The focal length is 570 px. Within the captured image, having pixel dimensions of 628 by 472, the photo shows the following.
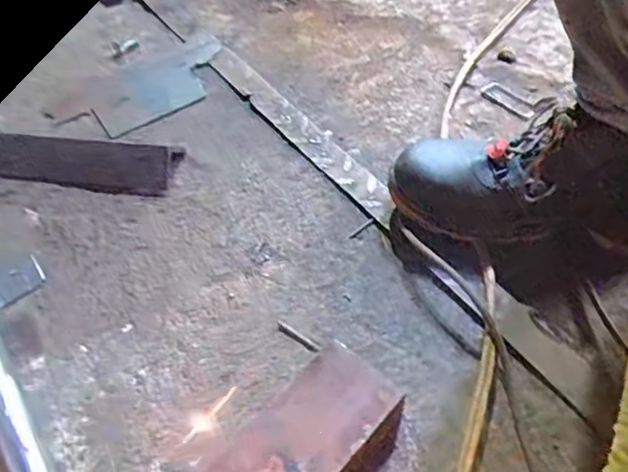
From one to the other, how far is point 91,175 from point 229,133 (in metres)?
0.175

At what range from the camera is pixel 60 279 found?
603mm

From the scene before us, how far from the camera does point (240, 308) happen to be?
55.7cm

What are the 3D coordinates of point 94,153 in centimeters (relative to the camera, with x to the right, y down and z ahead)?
(-25.8, -9.7, 67.2)

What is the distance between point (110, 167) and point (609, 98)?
1.700 feet

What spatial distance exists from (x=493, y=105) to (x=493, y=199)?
0.227 meters

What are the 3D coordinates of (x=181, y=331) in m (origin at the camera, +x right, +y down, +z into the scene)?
(-0.127, 0.091, 0.546)

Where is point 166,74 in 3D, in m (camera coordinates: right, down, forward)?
(-0.205, -0.225, 0.796)

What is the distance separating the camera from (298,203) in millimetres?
636

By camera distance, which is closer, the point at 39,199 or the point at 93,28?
the point at 39,199

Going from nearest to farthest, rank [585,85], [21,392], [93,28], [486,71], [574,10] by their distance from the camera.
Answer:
1. [574,10]
2. [585,85]
3. [21,392]
4. [486,71]
5. [93,28]

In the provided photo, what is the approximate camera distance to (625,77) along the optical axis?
41.5 cm

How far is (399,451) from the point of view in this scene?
0.463m

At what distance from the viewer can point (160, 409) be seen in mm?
503

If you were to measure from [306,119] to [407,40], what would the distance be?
0.215 metres

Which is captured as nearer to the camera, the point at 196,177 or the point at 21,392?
the point at 21,392

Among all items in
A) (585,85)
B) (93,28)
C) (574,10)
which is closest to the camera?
(574,10)

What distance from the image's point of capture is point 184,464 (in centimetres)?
47.2

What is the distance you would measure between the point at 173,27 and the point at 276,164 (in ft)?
1.129

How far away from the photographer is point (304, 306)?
1.816 feet

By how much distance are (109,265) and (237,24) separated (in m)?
0.454

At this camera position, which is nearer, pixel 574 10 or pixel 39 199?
pixel 574 10

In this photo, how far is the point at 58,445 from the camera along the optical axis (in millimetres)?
489
